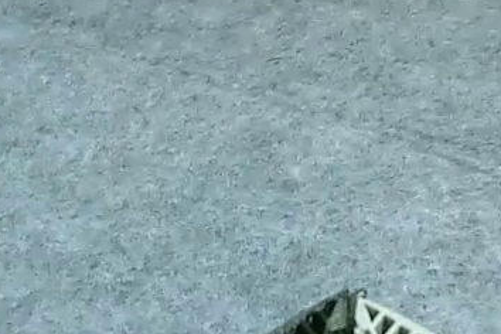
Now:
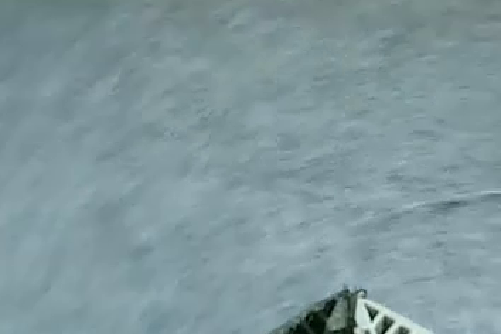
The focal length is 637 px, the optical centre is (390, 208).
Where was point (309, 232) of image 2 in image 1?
[460, 202]
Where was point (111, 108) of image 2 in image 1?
[274, 42]
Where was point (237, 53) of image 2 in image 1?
[406, 8]
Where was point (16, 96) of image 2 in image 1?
[183, 15]
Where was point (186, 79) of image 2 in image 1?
[351, 27]
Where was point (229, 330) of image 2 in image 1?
[369, 283]
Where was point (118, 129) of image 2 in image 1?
[279, 64]
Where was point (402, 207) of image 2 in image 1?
out of view
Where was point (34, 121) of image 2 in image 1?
[199, 42]
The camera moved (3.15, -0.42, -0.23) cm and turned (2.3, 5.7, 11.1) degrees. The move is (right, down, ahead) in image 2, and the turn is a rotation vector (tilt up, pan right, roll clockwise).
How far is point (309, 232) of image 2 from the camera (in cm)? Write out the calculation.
Same point in image 1: (460, 202)
Lens distortion: small
Without the rotation = (460, 202) rotated by (-2.3, -5.7, -11.1) degrees = (397, 220)
Disparity in x = 397 - 309 = 88 px
Pixels from centre = 397 - 390 = 7 px
Depth = (focal length * move right - pixels from centre * move ahead) / disparity = (637 * 3.15 - 7 * (-0.23)) / 88 = (2006.55 - (-1.61)) / 88 = 2008.16 / 88 = 22.8 cm
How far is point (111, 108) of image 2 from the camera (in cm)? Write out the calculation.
Same point in image 1: (274, 42)
Lens distortion: small
Without the rotation = (274, 42) rotated by (-2.3, -5.7, -11.1) degrees = (181, 97)
Disparity in x = 181 - 111 = 70 px
Pixels from centre = 181 - 390 = -209 px
Depth = (focal length * move right - pixels from centre * move ahead) / disparity = (637 * 3.15 - (-209) * (-0.23)) / 70 = (2006.55 - 48.07) / 70 = 1958.48 / 70 = 28.0 cm
